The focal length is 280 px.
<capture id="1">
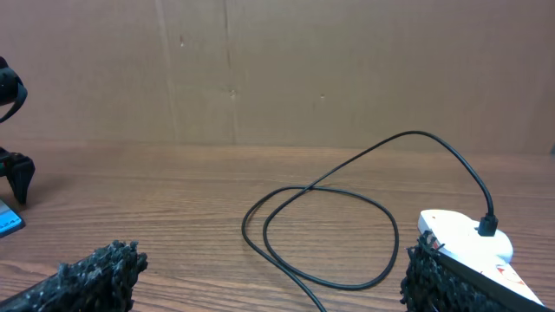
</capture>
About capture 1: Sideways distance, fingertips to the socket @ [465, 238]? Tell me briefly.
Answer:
192mm right, approximately.
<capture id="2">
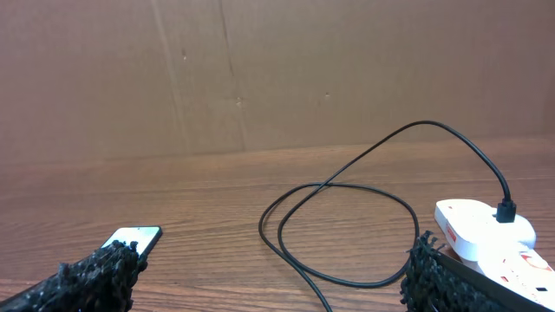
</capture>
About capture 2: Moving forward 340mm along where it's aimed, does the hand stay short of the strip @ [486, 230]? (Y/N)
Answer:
N.
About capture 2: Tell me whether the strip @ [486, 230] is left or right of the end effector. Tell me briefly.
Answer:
The answer is right.
